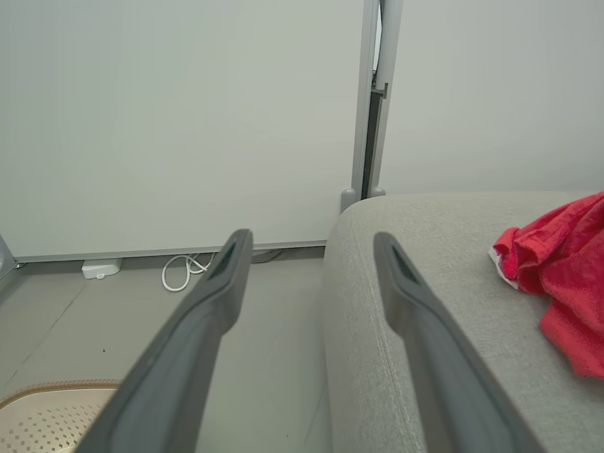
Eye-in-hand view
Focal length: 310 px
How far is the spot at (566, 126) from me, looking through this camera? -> The camera is 29.1 in from the spot at (566, 126).
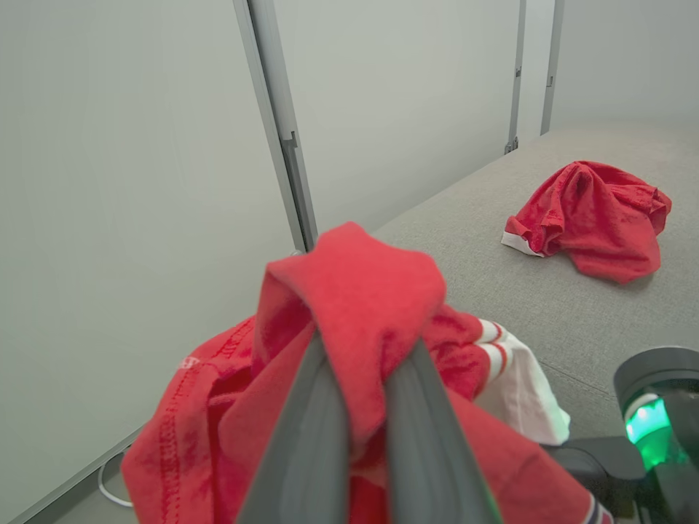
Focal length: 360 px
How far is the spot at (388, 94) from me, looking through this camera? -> The camera is 34.9 in from the spot at (388, 94).
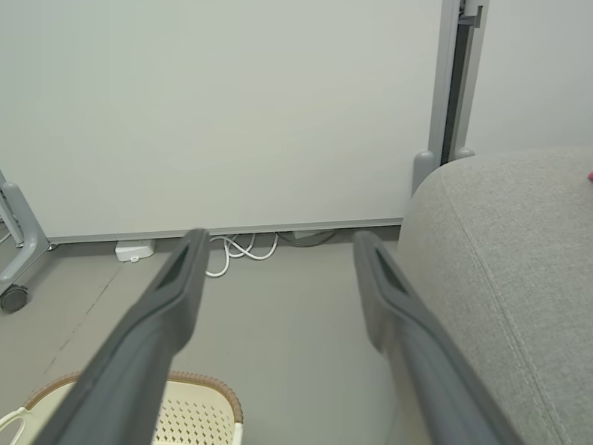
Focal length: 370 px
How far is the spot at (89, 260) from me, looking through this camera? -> The camera is 37.3 in from the spot at (89, 260).
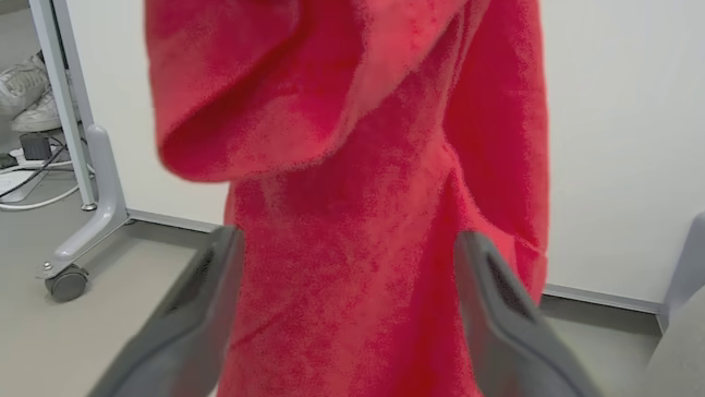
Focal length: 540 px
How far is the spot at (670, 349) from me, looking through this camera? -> The camera is 18.8 in from the spot at (670, 349).
